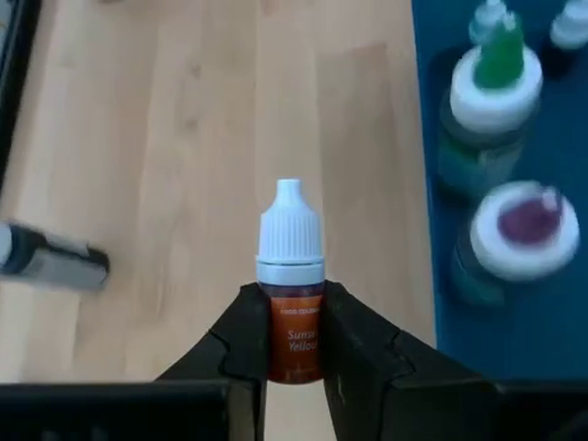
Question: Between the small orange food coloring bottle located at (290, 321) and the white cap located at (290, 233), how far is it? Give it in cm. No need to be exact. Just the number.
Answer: 2

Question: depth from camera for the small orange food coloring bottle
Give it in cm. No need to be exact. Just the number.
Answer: 9

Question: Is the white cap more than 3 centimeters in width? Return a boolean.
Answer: false

